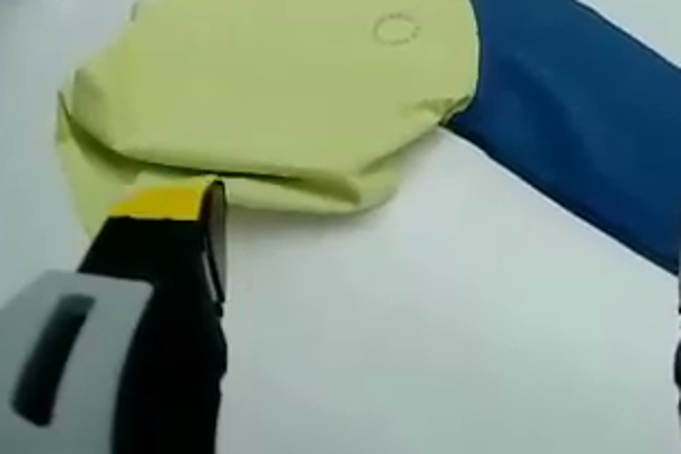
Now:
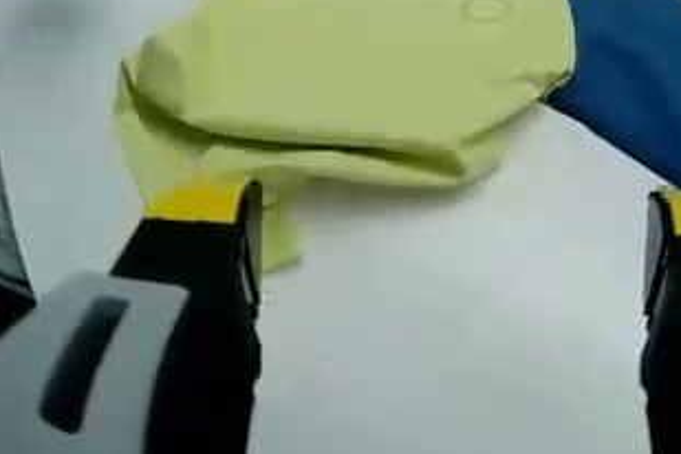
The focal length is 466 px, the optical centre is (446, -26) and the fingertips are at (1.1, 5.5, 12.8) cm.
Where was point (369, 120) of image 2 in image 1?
[277, 147]
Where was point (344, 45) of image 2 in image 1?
[259, 70]
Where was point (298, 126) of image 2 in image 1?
[213, 153]
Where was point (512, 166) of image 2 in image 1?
[408, 193]
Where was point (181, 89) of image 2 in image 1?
[107, 121]
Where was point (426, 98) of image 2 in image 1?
[329, 125]
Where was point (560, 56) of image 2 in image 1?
[462, 80]
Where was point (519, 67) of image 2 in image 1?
[421, 93]
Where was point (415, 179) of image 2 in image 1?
[317, 205]
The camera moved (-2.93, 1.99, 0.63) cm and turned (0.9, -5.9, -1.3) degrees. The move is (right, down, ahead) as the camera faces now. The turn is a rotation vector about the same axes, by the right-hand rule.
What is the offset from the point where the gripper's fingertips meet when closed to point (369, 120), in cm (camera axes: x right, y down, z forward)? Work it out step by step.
In image 1: (277, 147)
Lens distortion: too large to triangulate
Depth by eye ≈ 21.3 cm
Right of the camera ≈ -3.7 cm
Down from the camera ≈ 6.9 cm
Offset = (right, down, depth) - fingertips = (-3.7, 6.9, 21.3) - (1.1, 5.5, 12.8) = (-4.8, 1.4, 8.5) cm
Is that point where the fingertips would close? no
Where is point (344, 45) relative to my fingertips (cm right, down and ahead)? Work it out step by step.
In image 1: (259, 70)
Lens distortion: too large to triangulate
Depth by eye ≈ 27.9 cm
Right of the camera = (x - centre x) · depth / focal length = (344 - 446) · 27.9 / 466 = -6.1 cm
Down from the camera = (y - centre y) · depth / focal length = (45 - (-26)) · 27.9 / 466 = 4.3 cm
Offset = (right, down, depth) - fingertips = (-6.1, 4.3, 27.9) - (1.1, 5.5, 12.8) = (-7.2, -1.2, 15.1) cm
Is that point where the fingertips would close? no
